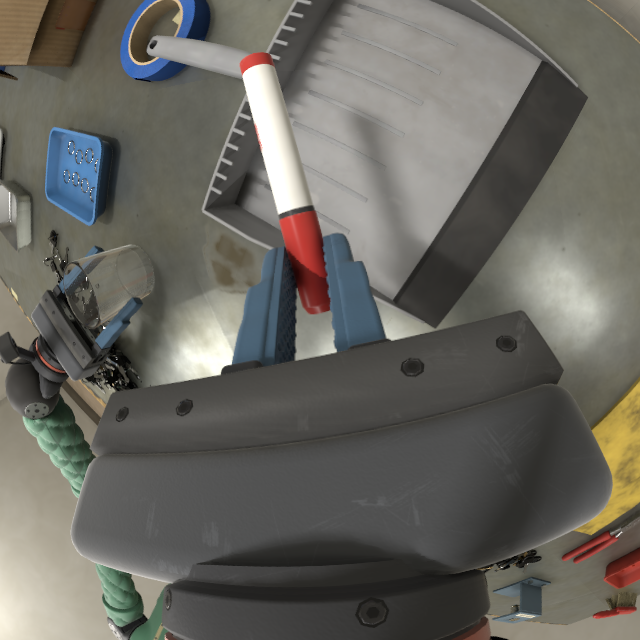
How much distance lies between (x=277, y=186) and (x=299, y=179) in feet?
0.034

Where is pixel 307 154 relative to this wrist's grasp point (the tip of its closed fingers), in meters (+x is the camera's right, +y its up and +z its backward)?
(-0.005, 0.105, -0.084)

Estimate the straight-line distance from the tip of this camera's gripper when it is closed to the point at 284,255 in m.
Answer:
0.016

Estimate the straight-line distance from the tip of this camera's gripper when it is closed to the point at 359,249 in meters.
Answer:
0.114

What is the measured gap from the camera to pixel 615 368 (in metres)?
0.211

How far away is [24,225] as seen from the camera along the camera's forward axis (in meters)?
0.411

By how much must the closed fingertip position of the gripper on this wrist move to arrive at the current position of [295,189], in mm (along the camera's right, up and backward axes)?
(-6, 29, 17)

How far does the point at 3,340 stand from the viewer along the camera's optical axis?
0.223 m

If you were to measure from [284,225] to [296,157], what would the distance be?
0.107 ft

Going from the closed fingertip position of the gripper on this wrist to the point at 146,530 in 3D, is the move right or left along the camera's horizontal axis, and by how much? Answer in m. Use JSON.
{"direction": "left", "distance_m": 0.027}

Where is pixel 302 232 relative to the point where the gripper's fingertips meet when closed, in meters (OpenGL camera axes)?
(-0.003, 0.009, 0.013)

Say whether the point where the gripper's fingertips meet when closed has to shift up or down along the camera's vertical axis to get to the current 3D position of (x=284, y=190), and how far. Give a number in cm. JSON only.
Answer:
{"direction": "up", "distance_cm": 2.8}

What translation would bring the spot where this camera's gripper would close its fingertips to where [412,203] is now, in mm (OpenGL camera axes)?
(75, 59, -74)

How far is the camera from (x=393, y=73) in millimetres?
184

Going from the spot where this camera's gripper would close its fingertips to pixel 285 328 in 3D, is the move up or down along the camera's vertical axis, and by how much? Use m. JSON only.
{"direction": "down", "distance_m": 0.032}

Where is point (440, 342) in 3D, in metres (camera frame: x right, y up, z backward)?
(0.025, -0.005, -0.063)

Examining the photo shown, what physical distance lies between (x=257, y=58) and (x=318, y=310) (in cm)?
13.0

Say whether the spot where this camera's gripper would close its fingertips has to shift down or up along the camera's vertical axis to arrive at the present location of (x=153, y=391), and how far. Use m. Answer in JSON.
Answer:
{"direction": "down", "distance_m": 0.048}

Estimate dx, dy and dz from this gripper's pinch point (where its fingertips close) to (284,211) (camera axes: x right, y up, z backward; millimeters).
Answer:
(-11, 19, 13)

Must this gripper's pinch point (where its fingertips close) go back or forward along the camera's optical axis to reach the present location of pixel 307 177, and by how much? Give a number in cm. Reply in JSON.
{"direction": "forward", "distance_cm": 9.3}
